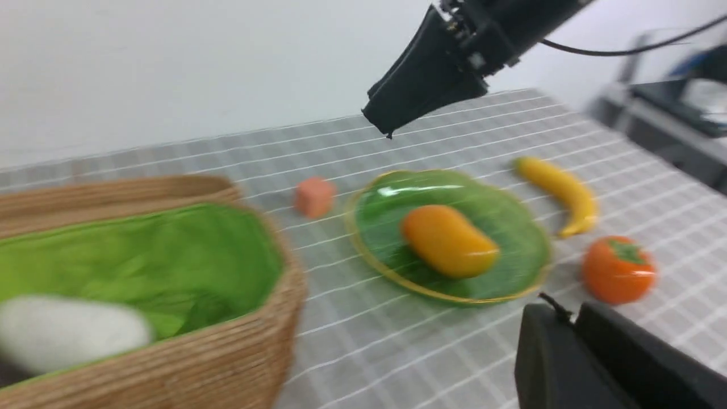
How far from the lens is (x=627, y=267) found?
0.587 meters

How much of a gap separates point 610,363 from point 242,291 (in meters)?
0.385

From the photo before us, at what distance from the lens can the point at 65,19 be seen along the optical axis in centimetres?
59.4

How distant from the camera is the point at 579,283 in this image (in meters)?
0.674

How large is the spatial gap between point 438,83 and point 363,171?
50.3cm

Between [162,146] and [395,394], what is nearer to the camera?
[395,394]

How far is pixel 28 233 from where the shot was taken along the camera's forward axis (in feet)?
1.250

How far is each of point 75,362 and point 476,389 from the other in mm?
351

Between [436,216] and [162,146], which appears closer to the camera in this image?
[436,216]

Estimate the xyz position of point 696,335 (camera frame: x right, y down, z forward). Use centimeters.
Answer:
(40.1, 15.2, 62.6)

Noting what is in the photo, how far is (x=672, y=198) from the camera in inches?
36.38

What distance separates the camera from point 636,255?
606 millimetres

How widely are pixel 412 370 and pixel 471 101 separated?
79.7cm

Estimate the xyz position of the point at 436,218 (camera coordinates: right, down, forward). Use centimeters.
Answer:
(8.1, 1.0, 60.1)

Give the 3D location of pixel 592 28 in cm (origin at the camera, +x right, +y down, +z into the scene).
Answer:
(54.2, -44.1, 124.4)

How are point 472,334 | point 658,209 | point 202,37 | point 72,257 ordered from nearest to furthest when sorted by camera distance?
point 72,257
point 472,334
point 202,37
point 658,209

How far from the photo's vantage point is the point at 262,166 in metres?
0.778

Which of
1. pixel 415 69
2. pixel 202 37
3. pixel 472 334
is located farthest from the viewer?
pixel 202 37

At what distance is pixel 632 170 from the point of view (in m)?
0.995

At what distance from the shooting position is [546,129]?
110.8cm

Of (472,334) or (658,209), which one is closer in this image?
(472,334)

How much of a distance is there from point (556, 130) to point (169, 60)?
0.791 m

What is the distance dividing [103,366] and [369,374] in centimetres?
25.6
